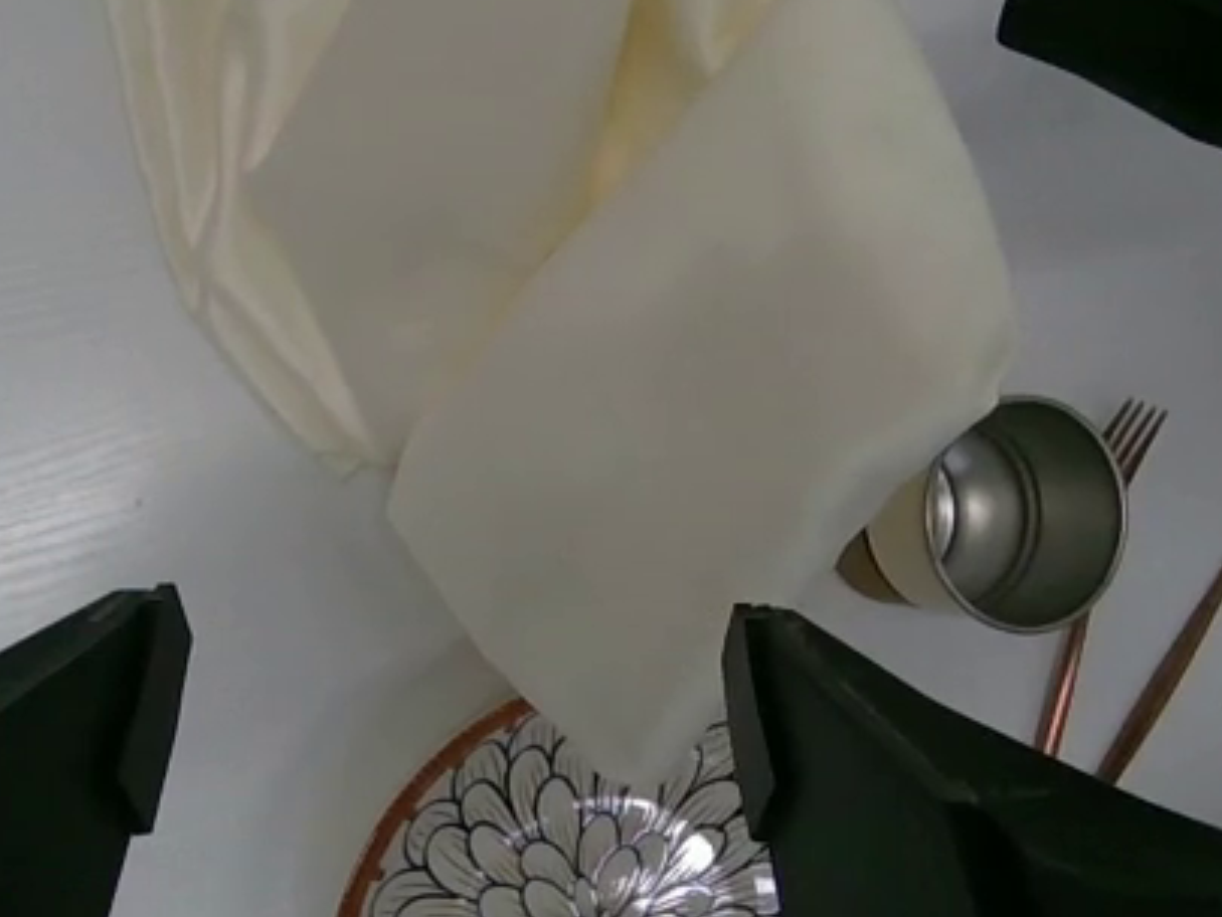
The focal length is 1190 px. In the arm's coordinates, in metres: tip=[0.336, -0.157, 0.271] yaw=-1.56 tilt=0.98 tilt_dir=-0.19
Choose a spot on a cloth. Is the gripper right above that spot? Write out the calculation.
Cloth: pixel (571, 203)
Going straight down, the gripper lands at: (268, 593)
Offset right in the image: about 0.054 m
Offset up in the image: about 0.091 m
Image right, in the arm's axes = (cos(yaw), sin(yaw)) = (cos(-1.56), sin(-1.56)) = (0.011, -1.000)
Image up, in the arm's axes = (-sin(yaw), cos(yaw)) = (1.000, 0.011)
Move = offset right * image right + offset up * image up = 0.054 * (0.011, -1.000) + 0.091 * (1.000, 0.011) = (0.092, -0.053) m
Goal = tip + move = (0.336, -0.157) + (0.092, -0.053) = (0.428, -0.210) m
Distance to move = sqrt(0.092^2 + (-0.053)^2) = 0.106 m
Lined up (within 0.02 m)? 0.106 >= 0.02, so no
